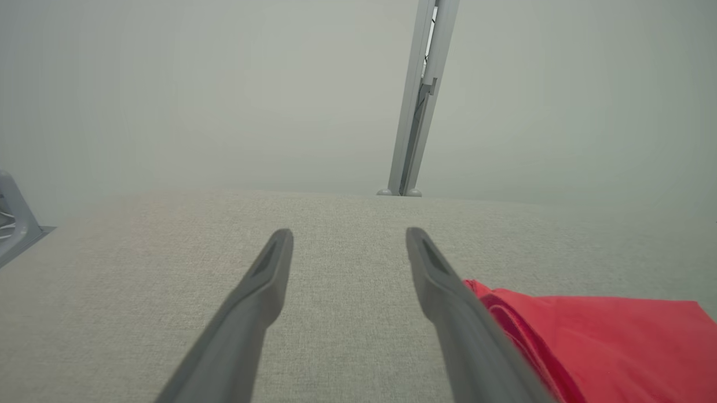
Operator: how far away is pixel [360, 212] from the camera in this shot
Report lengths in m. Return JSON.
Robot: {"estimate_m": 0.37}
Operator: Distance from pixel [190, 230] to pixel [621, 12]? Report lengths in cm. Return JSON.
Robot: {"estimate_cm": 87}
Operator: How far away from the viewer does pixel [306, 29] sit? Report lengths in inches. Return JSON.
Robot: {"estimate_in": 22}
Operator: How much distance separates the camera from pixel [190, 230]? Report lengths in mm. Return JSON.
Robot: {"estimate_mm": 307}
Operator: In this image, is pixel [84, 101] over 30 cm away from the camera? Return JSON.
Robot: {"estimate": true}
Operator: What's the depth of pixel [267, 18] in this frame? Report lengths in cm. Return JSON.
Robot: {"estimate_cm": 55}
